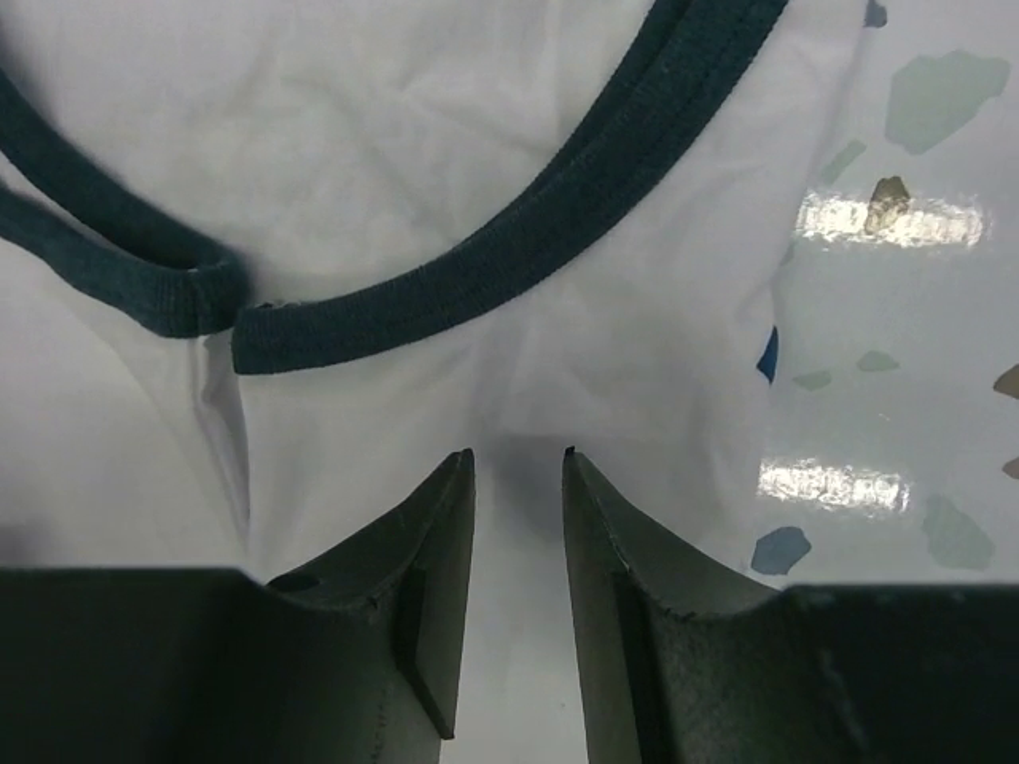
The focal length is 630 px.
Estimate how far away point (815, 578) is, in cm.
16.1
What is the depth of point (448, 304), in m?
0.15
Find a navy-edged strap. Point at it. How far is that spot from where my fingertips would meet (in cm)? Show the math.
Where the fingertips would meet: at (516, 467), depth ≈ 14.9 cm
Navy-edged strap: at (558, 218), depth ≈ 13.6 cm
Forward = object depth - fingertip depth = 13.6 - 14.9 = -1.3 cm
Right of the fingertips ≈ 0.9 cm
Down from the fingertips ≈ -5.5 cm
Distance = sqrt(forward^2 + right^2 + down^2) = sqrt((-1.3)^2 + 0.9^2 + (-5.5)^2) = 5.7 cm
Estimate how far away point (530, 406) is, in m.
0.16
